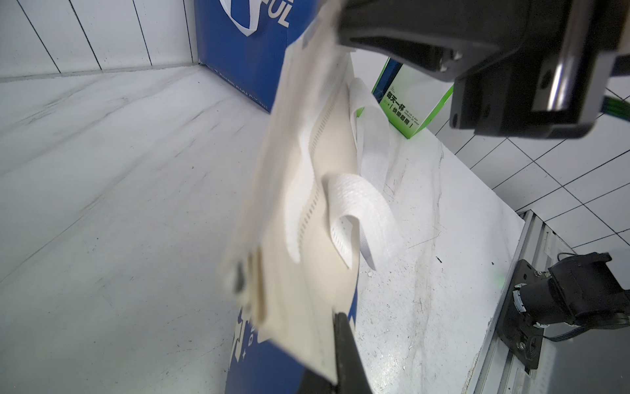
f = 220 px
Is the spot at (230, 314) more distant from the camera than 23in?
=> Nope.
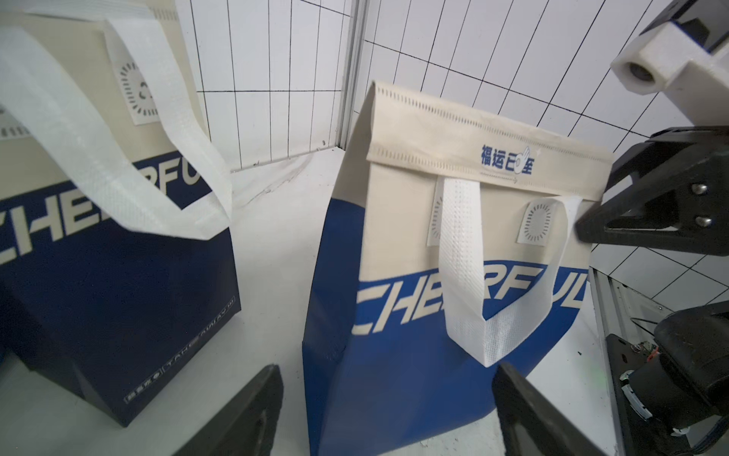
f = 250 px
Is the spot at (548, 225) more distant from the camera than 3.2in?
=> Yep.
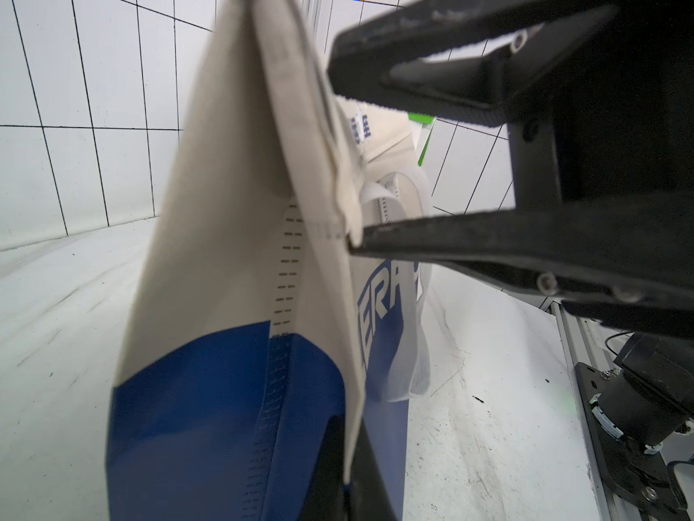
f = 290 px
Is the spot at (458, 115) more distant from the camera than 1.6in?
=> Yep.
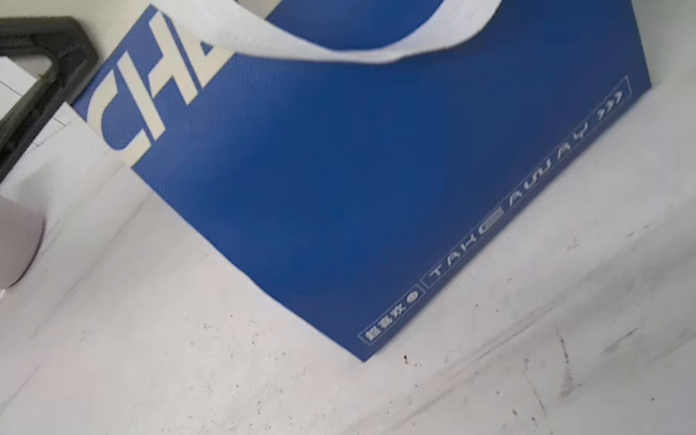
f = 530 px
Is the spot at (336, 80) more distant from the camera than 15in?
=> Nope.
